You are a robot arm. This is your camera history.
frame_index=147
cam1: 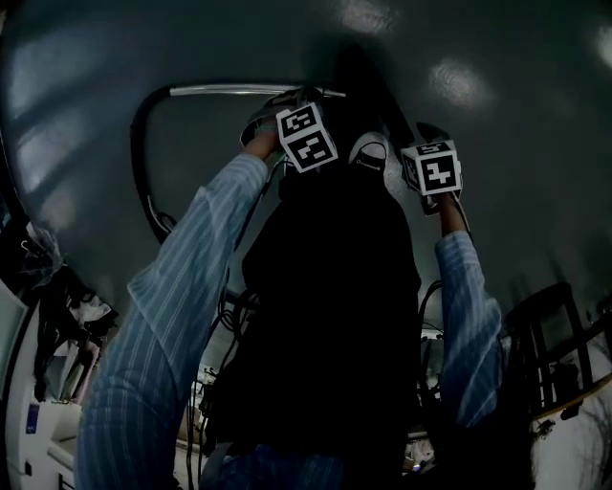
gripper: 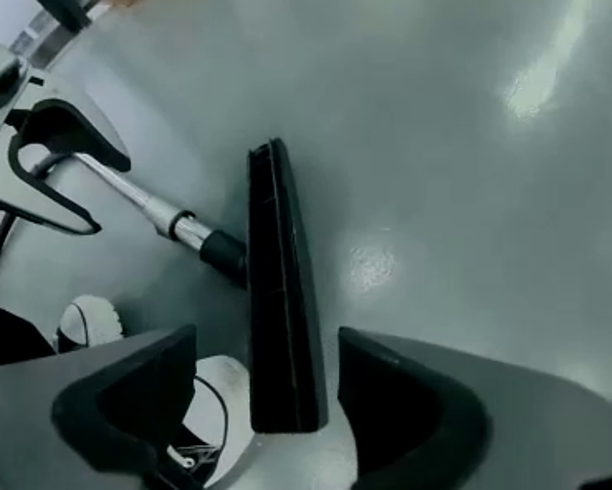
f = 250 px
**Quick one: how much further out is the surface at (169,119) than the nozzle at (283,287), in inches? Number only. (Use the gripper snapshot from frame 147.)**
8.1

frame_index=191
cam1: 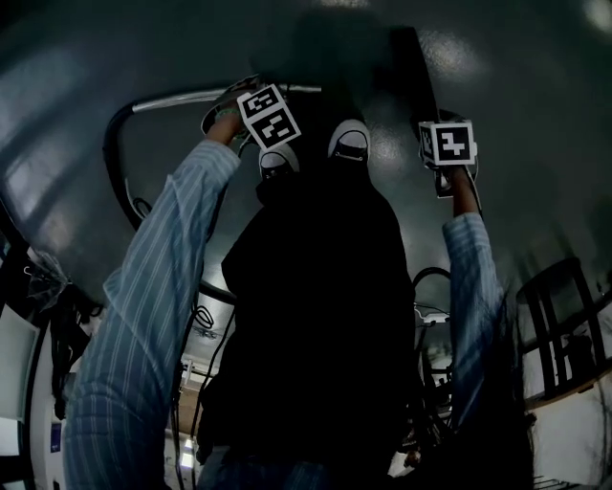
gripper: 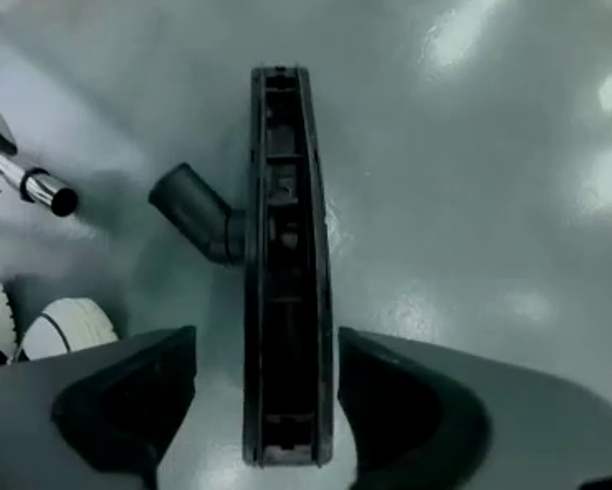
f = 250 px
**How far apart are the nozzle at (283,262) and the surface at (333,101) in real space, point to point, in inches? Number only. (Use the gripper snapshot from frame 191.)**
7.1

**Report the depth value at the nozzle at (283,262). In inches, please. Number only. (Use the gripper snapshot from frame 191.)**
4.8

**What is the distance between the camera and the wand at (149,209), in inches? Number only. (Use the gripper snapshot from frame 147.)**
11.7

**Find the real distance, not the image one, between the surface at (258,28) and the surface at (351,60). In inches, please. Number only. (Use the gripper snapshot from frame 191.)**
4.8

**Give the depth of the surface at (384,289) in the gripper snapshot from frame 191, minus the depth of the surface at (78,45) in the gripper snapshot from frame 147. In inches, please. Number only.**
-24.3

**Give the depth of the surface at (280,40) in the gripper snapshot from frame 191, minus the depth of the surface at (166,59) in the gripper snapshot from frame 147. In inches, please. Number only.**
-9.4

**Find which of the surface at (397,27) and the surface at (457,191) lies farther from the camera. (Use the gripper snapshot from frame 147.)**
surface at (397,27)

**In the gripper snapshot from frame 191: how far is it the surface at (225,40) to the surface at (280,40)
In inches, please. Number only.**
2.7

